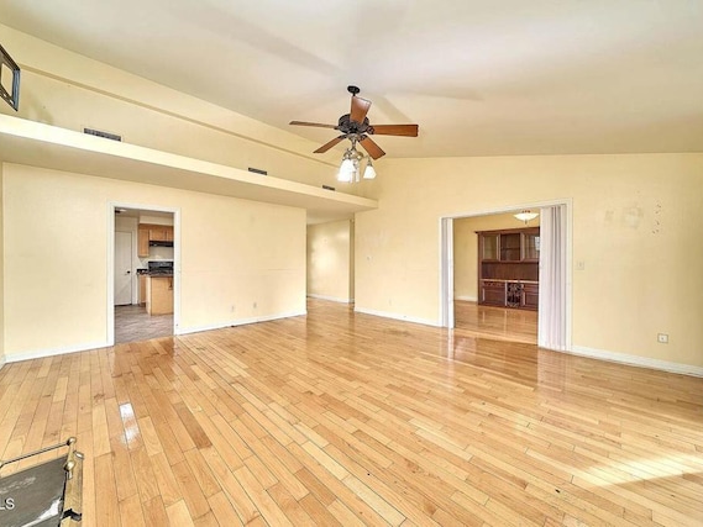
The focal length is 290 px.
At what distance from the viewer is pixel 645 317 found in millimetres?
3459

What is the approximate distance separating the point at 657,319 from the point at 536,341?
4.71 feet

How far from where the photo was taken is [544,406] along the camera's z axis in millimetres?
2489

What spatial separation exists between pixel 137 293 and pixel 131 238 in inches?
58.2

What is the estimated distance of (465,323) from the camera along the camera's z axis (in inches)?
226

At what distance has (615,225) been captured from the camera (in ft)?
12.0

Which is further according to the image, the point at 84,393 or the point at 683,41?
the point at 84,393

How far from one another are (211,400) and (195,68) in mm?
3407

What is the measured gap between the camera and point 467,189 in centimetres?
509

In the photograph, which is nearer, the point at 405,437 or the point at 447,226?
the point at 405,437

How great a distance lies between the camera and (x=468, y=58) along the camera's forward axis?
2230 millimetres

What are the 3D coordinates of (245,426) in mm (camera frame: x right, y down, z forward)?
(-802, 1239, 2210)

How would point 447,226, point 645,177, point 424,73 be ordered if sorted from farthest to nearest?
point 447,226, point 645,177, point 424,73

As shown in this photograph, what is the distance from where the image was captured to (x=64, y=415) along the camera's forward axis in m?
2.38

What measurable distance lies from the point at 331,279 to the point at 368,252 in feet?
7.68

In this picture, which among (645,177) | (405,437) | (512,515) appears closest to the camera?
(512,515)

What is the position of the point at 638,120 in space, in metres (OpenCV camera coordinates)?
(2.65, -1.32, 2.61)

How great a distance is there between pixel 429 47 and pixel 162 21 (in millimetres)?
2236

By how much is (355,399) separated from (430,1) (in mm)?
3027

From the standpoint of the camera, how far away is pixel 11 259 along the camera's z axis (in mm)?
3592

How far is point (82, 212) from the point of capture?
4.04 metres

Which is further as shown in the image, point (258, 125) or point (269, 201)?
point (269, 201)

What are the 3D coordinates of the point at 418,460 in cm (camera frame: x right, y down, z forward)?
(43, 126, 183)
